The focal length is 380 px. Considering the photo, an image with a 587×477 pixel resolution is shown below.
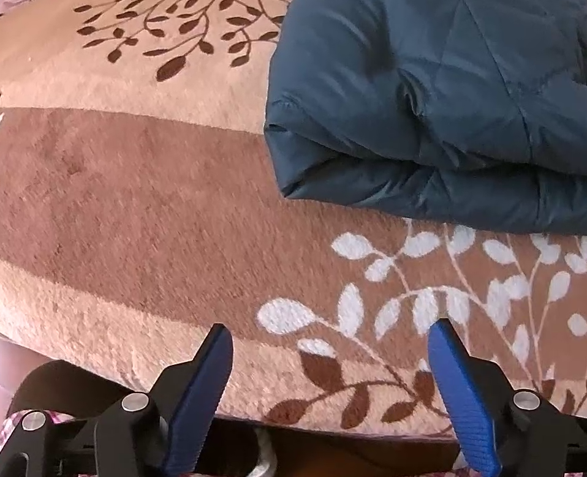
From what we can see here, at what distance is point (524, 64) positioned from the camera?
14.8 cm

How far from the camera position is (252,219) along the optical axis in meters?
0.225

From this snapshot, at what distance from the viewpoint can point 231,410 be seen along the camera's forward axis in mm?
186

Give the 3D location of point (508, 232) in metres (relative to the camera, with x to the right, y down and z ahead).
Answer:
(0.132, -0.003, 0.204)

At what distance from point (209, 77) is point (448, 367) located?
0.274 meters

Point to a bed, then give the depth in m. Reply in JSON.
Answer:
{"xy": [102, 188], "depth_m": 0.230}

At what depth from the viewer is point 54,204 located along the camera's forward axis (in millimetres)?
222

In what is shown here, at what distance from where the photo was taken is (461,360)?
86mm

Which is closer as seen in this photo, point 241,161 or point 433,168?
point 433,168

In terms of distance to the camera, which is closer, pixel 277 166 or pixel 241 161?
pixel 277 166

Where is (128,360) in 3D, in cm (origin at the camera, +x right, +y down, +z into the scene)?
(-9.4, 6.8, 18.8)

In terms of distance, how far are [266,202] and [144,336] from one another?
0.355ft

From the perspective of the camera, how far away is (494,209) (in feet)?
0.616

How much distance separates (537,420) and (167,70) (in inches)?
12.91

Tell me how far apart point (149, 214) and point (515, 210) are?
220mm

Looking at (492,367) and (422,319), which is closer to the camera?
(492,367)

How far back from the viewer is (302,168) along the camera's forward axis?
185 millimetres

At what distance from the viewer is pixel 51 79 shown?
0.919 ft
